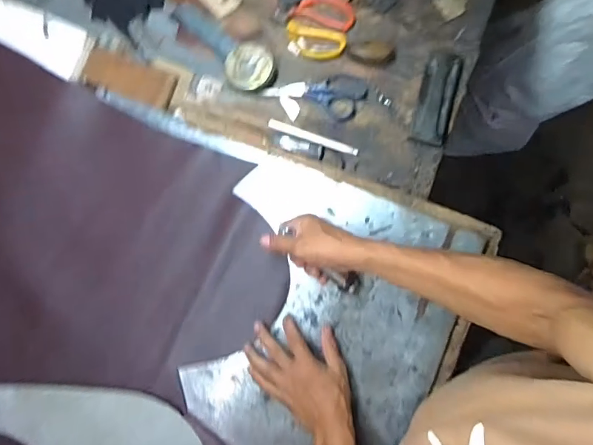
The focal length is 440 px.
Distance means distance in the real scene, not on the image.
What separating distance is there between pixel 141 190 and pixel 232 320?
0.235 m

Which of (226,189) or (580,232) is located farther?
(580,232)

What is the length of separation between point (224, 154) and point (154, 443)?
1.339 feet

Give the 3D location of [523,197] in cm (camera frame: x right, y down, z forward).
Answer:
(79.9, -8.9, 151.2)

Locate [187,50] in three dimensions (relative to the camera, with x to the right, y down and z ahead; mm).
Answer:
(-173, -275, 727)

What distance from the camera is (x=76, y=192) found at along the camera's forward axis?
67.8 centimetres

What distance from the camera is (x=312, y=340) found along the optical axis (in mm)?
619

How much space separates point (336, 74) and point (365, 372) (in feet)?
1.462

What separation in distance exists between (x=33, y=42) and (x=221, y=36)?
0.274 metres

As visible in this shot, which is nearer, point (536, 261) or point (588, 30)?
point (588, 30)

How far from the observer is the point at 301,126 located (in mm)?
688

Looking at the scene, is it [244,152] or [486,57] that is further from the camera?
[486,57]

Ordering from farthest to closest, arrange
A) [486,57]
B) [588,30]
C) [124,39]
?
[486,57], [588,30], [124,39]

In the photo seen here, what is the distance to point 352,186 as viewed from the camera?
638 millimetres

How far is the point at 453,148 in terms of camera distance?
1.328 metres

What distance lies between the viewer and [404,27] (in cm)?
69.8

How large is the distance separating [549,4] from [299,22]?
26.13 inches

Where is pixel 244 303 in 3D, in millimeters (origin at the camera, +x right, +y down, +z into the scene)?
(-73, 117, 644)

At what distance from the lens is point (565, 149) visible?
146.0 cm

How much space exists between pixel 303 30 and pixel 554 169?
3.785 ft

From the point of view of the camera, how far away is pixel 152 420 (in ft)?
2.034

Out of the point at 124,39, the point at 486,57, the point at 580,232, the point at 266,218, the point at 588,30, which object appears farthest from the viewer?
the point at 580,232

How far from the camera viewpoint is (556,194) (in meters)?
1.464
